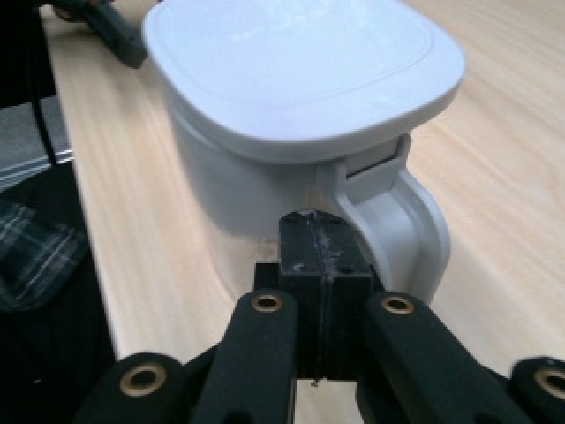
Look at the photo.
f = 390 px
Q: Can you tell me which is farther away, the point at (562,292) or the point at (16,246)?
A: point at (16,246)
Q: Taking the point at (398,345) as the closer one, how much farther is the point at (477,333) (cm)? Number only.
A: 11.1
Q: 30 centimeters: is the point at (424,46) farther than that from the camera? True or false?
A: false
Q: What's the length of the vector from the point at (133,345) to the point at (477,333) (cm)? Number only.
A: 15.3
